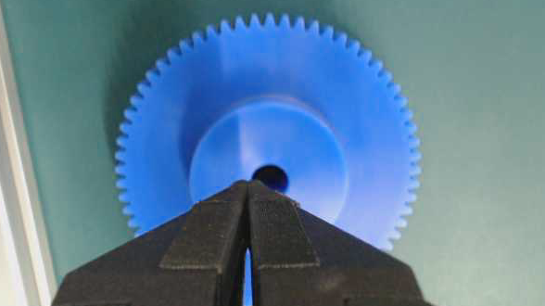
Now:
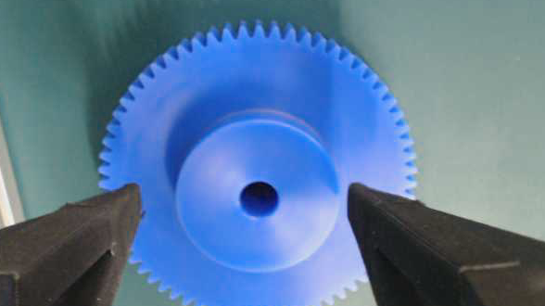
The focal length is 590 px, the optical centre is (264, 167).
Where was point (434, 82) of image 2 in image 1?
[435, 75]
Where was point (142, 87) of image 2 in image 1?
[158, 74]
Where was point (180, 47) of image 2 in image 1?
[195, 35]
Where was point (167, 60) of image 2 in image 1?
[182, 47]
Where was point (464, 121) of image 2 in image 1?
[465, 113]
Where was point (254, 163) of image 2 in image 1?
[265, 147]
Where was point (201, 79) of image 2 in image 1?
[215, 67]
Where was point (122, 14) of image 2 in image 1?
[141, 8]
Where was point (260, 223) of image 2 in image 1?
hidden
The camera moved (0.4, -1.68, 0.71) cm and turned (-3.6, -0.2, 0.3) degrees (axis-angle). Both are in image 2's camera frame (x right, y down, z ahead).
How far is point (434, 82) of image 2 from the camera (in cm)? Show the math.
In image 1: (435, 75)
Lens distortion: small
With the camera's turn undone = (435, 75) rotated by (3.6, 0.2, -0.3) degrees = (439, 36)
Shift in y = 36 - 82 = -46 px
Pixels from centre = 36 - 167 = -131 px
Depth = (focal length · move down - pixels from centre · move ahead) / shift = (590 · (-1.68) - (-131) · 0.71) / (-46) = (-991.2 - (-93.01)) / (-46) = -898.19 / (-46) = 19.5 cm
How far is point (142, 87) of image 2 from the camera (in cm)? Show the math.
In image 1: (158, 74)
Lens distortion: small
With the camera's turn undone = (158, 74) rotated by (3.6, 0.2, -0.3) degrees = (158, 36)
Shift in y = 36 - 87 = -51 px
Pixels from centre = 36 - 167 = -131 px
Depth = (focal length · move down - pixels from centre · move ahead) / shift = (590 · (-1.68) - (-131) · 0.71) / (-51) = (-991.2 - (-93.01)) / (-51) = -898.19 / (-51) = 17.6 cm
